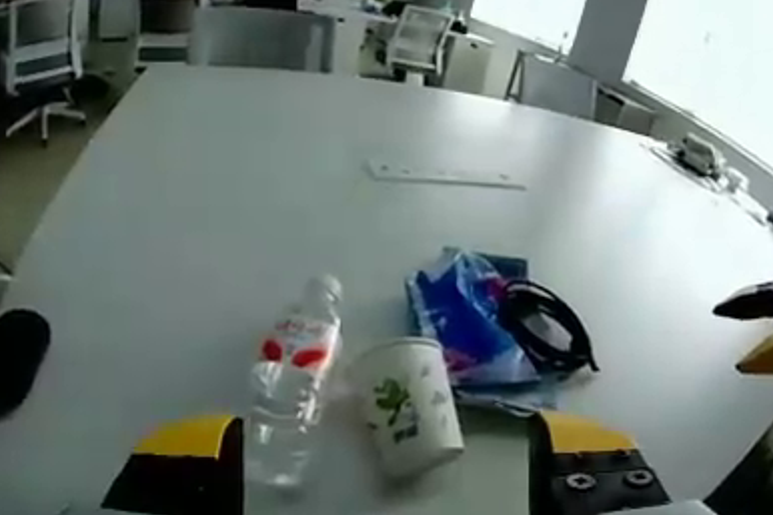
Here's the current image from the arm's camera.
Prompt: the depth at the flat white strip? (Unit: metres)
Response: 0.680

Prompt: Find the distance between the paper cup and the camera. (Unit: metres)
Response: 0.246

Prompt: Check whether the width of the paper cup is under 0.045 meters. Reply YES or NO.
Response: NO

